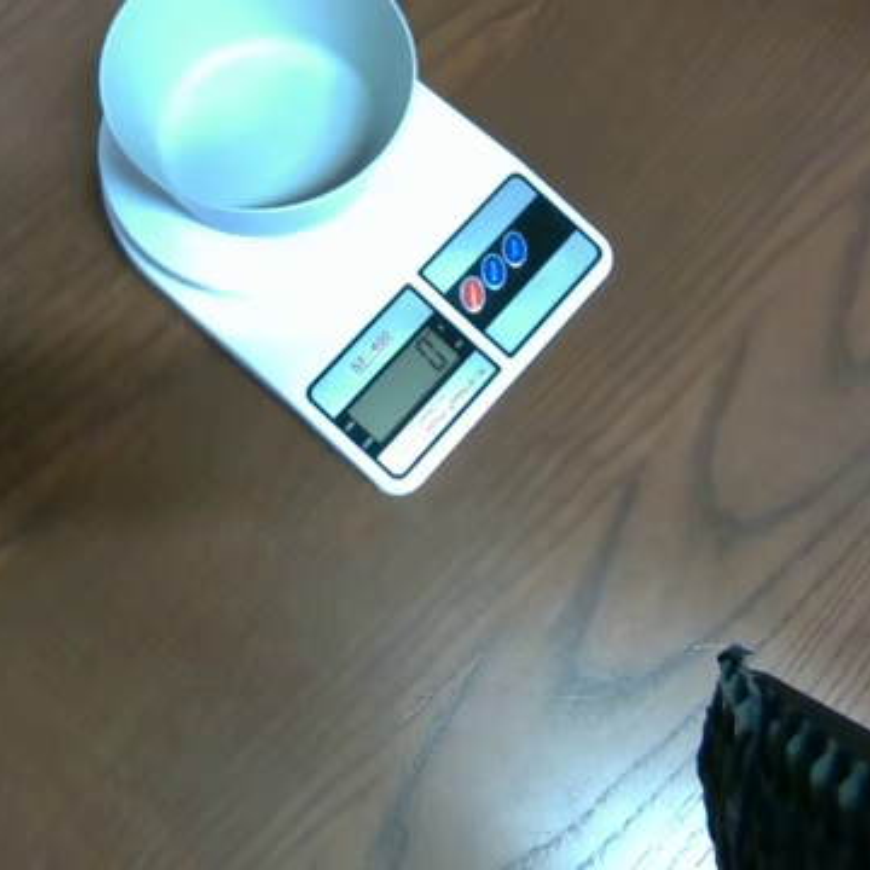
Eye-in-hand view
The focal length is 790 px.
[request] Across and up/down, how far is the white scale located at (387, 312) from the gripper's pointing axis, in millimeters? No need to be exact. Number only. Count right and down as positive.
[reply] [20, 30]
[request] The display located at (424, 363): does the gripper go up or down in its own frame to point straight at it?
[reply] down
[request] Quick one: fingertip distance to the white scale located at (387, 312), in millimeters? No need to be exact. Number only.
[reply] 262
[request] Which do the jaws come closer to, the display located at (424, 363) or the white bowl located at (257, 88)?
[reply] display
